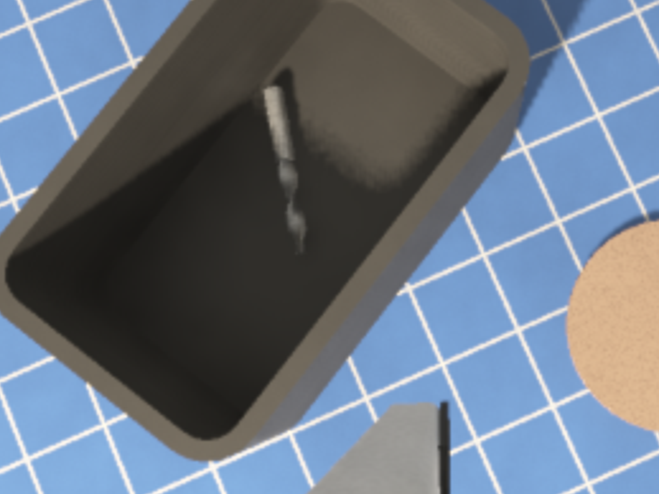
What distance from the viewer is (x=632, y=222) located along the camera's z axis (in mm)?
319

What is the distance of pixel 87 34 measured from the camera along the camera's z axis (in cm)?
36.8

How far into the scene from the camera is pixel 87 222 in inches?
12.05

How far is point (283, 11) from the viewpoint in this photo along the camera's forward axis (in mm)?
323

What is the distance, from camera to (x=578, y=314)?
31.4 cm

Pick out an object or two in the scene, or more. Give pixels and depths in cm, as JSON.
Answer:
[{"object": "bin", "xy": [202, 199], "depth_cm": 34.7}]

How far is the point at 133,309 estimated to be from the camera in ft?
1.133
